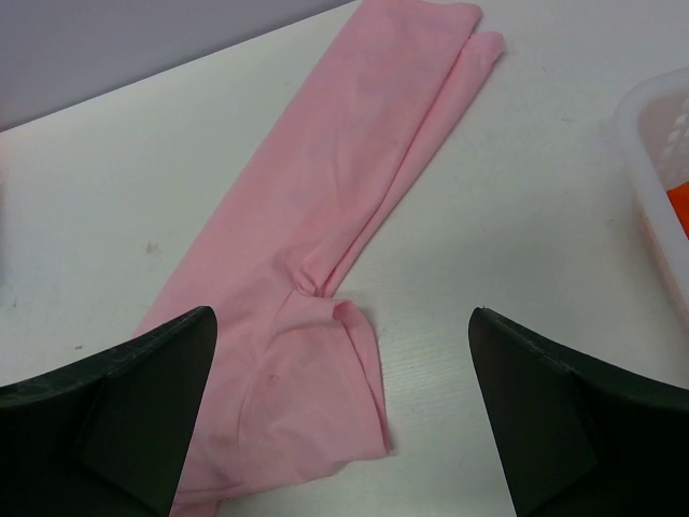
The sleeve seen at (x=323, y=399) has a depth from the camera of 0.356 m.
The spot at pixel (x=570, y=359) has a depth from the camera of 0.092 m.
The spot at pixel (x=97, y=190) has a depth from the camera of 0.522 m.
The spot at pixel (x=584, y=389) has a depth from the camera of 0.076 m.
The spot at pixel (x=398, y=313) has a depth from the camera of 0.363 m.
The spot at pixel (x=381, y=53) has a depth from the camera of 0.462 m.
